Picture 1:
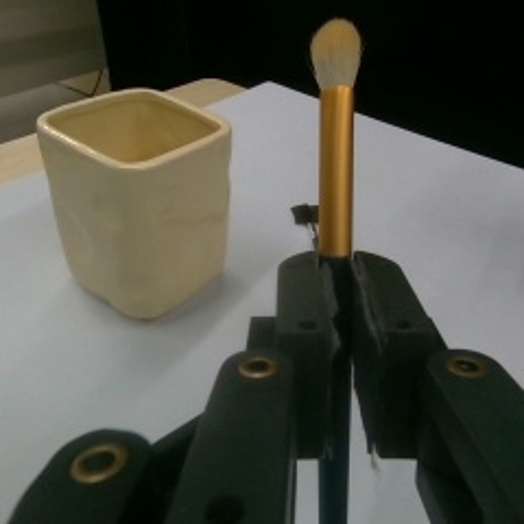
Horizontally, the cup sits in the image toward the left.
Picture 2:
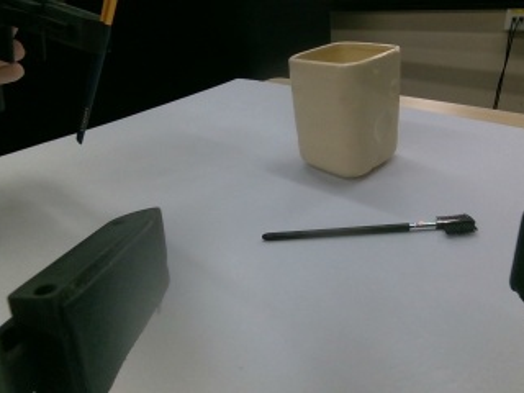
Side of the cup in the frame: right.
